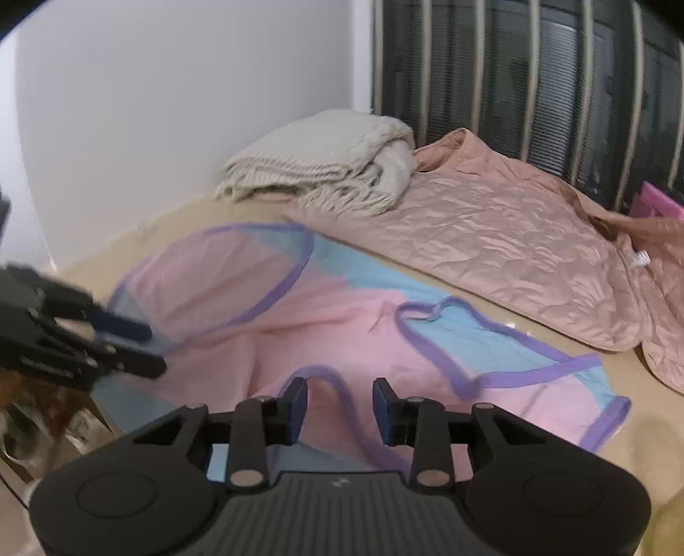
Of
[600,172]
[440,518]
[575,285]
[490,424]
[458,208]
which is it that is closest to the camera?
[440,518]

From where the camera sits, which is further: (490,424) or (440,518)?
(490,424)

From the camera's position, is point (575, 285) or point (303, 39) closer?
point (575, 285)

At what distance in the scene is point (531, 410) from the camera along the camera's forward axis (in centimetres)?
18.8

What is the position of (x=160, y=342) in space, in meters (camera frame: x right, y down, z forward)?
(-0.160, 0.029, 0.245)

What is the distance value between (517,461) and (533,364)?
0.652ft

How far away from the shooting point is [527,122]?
0.547m

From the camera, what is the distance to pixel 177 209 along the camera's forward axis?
20.01 inches

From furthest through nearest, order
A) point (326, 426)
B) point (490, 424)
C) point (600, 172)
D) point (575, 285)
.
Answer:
point (600, 172)
point (575, 285)
point (326, 426)
point (490, 424)

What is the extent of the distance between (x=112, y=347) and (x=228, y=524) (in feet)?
0.590

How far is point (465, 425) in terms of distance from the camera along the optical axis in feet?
0.270

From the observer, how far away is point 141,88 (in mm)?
346

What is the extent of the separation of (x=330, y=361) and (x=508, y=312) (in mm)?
177

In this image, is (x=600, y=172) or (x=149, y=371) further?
(x=600, y=172)

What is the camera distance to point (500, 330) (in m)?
0.250

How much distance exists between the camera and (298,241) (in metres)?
0.381

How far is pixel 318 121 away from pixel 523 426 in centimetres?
62.4

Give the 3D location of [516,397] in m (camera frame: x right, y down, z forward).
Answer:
(0.124, 0.063, 0.198)

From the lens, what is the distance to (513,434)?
7.1 cm

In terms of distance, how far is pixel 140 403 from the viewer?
19.1 cm

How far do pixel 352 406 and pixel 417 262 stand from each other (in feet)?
0.627

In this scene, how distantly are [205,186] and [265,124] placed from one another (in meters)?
0.204

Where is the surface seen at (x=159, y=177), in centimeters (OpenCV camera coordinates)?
(-32.5, -23.4, 46.1)
